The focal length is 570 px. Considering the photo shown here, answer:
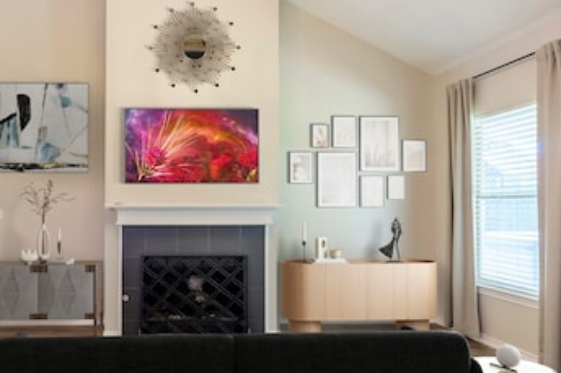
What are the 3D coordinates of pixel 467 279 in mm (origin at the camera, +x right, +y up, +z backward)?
(1743, -886, -5687)

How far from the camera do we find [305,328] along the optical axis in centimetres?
563

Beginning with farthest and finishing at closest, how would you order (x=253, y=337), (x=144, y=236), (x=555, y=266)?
(x=144, y=236) > (x=555, y=266) > (x=253, y=337)

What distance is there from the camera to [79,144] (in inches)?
230

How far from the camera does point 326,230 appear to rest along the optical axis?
20.6 feet

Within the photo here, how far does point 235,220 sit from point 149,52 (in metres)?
1.87

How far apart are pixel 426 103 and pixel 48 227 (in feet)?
14.3

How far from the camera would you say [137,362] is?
85.2 inches

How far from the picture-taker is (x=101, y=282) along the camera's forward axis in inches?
226

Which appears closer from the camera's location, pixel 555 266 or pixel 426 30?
pixel 555 266

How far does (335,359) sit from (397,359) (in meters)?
0.25

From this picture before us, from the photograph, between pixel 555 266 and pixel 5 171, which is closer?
pixel 555 266

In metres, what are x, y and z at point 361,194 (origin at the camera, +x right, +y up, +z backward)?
(0.85, -0.09, -6.36)

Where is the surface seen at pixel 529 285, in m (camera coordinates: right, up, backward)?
(2.01, -0.82, -4.99)

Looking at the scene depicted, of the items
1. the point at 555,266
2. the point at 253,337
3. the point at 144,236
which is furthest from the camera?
the point at 144,236

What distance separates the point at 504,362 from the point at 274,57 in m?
3.78

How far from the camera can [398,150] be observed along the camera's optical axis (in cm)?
646

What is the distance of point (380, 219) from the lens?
21.1 ft

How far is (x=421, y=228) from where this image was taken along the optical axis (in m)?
6.50

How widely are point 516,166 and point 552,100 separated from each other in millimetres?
857

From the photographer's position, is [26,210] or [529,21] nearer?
[529,21]

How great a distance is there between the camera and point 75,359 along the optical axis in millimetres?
2107

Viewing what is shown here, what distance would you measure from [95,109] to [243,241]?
2162 millimetres
